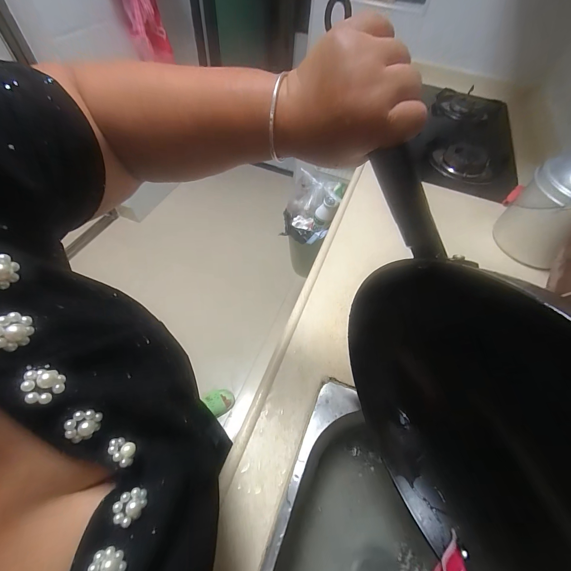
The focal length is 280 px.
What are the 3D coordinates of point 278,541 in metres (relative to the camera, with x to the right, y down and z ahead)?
(-0.009, 0.339, 0.377)

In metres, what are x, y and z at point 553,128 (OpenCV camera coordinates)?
(1.237, -0.724, 1.317)

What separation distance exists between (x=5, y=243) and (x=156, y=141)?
0.144m

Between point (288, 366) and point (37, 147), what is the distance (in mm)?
433

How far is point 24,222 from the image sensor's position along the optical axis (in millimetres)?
175

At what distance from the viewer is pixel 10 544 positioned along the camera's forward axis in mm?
142

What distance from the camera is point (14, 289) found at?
0.525 ft

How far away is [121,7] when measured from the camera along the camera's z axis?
4.656 feet

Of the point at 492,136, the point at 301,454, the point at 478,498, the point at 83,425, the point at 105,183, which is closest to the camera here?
the point at 83,425

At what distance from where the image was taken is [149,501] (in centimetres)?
19.5

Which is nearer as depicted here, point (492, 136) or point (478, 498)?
point (478, 498)

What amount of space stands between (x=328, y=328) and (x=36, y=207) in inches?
18.67

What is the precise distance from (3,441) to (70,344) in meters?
0.055

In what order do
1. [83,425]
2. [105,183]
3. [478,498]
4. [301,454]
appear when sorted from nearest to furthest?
[83,425] < [105,183] < [478,498] < [301,454]

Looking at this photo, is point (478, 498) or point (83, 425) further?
point (478, 498)

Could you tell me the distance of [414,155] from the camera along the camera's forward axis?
1.416 metres

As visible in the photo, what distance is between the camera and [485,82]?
1.409 metres

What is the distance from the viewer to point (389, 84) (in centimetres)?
18.7

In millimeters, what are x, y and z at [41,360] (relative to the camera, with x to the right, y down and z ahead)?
(-140, 43, 164)

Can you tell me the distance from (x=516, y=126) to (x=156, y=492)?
1.932 meters

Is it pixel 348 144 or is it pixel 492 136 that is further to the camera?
pixel 492 136

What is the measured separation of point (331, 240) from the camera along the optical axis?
2.305 ft

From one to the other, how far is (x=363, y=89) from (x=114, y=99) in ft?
0.659
